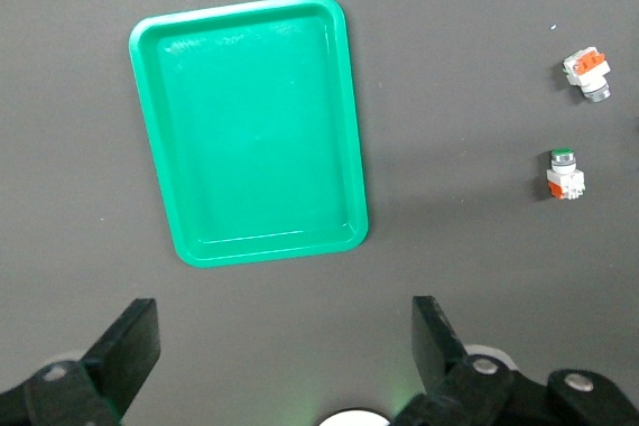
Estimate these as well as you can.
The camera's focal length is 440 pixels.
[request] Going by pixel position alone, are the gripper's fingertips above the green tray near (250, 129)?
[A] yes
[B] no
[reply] B
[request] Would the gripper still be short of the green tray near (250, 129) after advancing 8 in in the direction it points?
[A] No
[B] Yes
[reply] B
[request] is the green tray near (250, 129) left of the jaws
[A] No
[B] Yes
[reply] B
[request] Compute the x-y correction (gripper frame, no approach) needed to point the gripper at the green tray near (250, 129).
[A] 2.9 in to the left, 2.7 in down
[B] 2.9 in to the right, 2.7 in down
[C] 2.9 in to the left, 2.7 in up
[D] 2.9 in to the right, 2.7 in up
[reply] C
